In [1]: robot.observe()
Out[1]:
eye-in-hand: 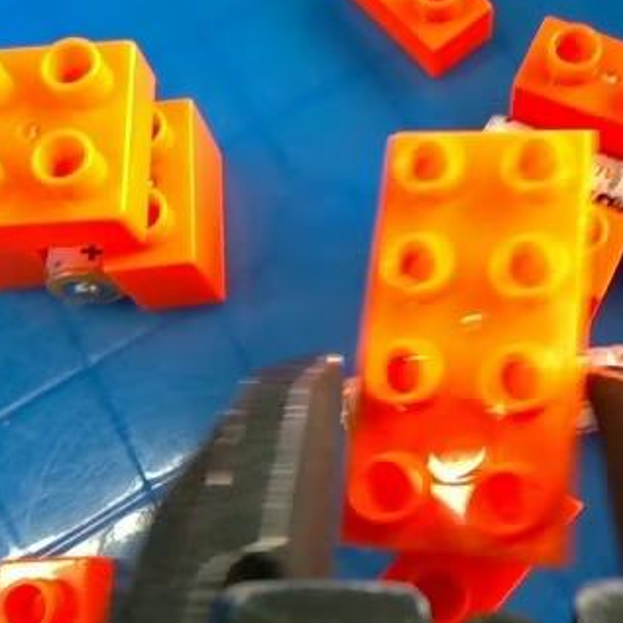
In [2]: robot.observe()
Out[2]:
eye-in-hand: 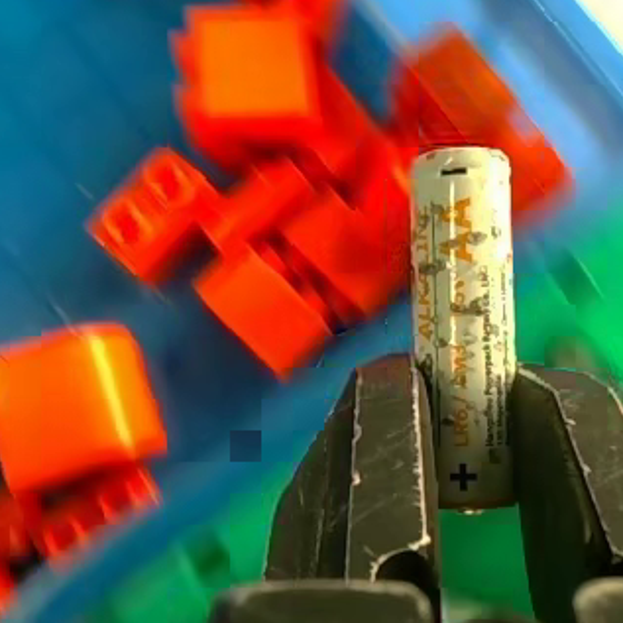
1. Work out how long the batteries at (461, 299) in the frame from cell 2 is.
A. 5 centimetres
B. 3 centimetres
A.
